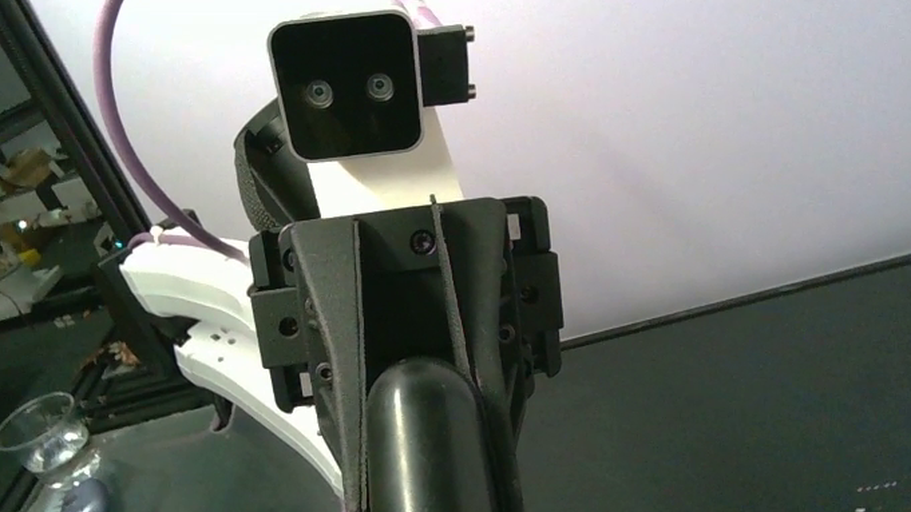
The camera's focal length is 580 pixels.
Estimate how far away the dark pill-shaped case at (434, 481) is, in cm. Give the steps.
Actual size ≈ 2.4 cm
Edges: (367, 486), (491, 478)
Apparent size = √((491 − 367)² + (486 − 478)²) = 124 px
Depth = focal length × actual size / apparent size = 580 × 2.4 / 124 = 11.2 cm
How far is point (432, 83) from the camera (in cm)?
18.1
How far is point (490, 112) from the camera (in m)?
0.620
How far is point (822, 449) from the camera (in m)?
0.510
